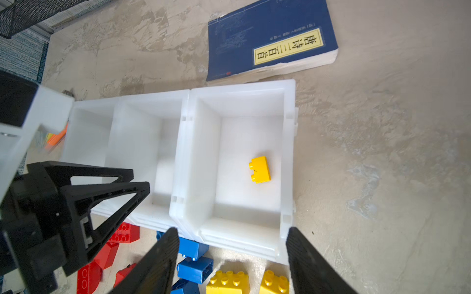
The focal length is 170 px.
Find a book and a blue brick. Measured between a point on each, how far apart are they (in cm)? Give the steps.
Book: at (275, 37), depth ≈ 24.7 cm
Blue brick: at (189, 285), depth ≈ 23.3 cm
Gap in the image plane ≈ 35.7 cm
Depth gap = 24.7 - 23.3 = 1.4 cm
Distance = √(gap in the image plane² + depth gap²) = √(35.7² + 1.4²) = 35.7 cm
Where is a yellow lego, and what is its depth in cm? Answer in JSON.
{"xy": [260, 177], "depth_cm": 22.2}
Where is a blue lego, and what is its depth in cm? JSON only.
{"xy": [193, 271], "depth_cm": 21.8}
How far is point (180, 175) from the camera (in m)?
0.191
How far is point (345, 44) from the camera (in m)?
0.225
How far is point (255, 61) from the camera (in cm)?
24.7
